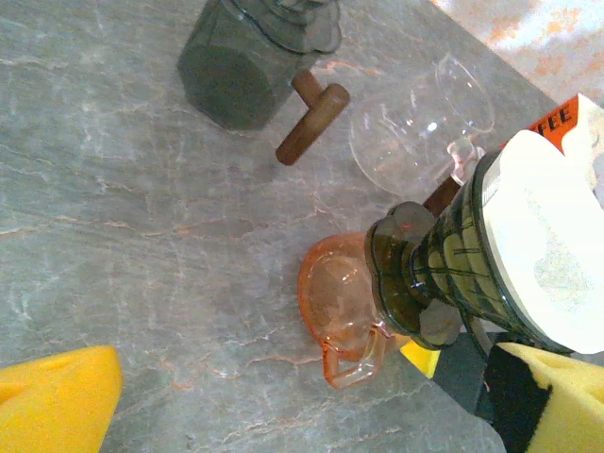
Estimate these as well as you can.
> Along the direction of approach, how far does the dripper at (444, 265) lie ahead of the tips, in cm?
Around 9.5 centimetres to go.
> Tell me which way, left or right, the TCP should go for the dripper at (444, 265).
From what I can see, right.
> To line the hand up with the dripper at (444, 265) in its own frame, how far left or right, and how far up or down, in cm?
It's 7.3 centimetres right and 2.9 centimetres down.
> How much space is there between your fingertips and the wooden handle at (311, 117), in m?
About 0.211 metres.
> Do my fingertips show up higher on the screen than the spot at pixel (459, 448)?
Yes.
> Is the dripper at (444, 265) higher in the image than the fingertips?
Yes.
